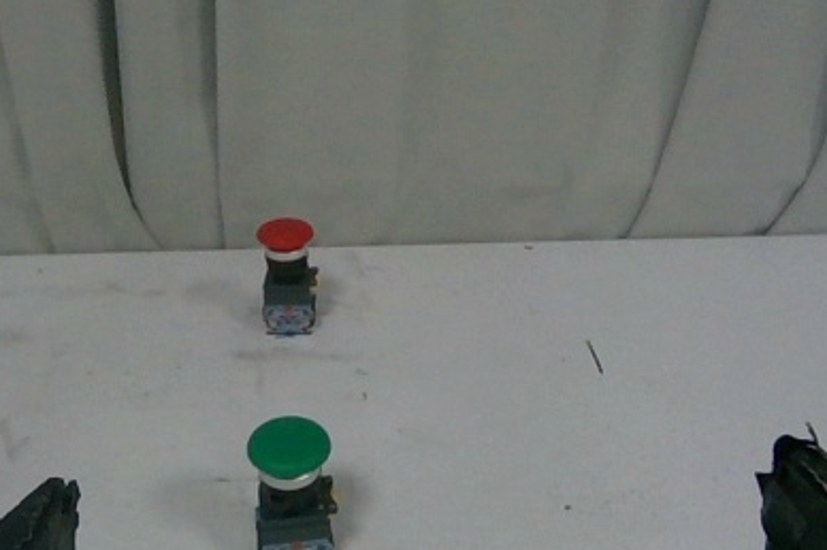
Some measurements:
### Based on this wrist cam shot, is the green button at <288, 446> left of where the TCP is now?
Yes.

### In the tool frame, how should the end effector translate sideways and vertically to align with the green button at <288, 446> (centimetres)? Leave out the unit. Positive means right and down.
(-2.3, 17.9)

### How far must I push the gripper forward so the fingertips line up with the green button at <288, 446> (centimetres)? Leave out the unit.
21.7

